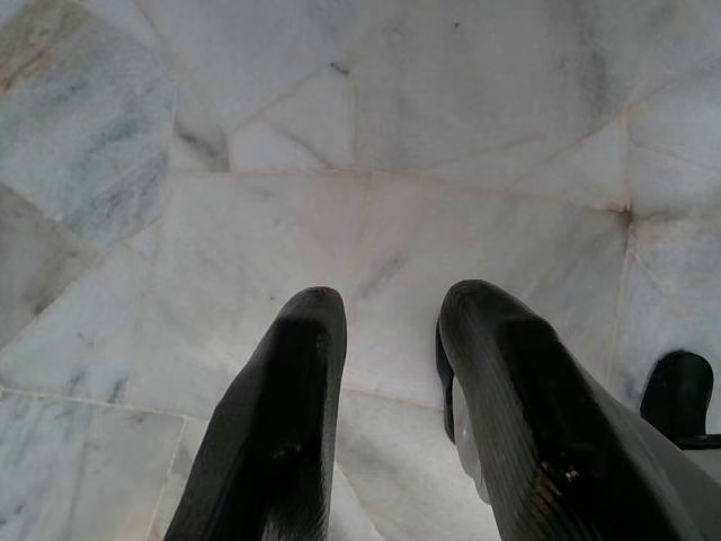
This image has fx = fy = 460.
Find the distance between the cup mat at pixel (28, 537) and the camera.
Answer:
I'd need a view that shows the cup mat, and this one doesn't.
Tell me the distance from the camera to the pale stone floor at pixel (337, 136).
Answer:
I'd estimate 0.677 m.
Looking at this photo, what's the depth of the surface at (363, 298)?
Answer:
0.663 m, roughly.
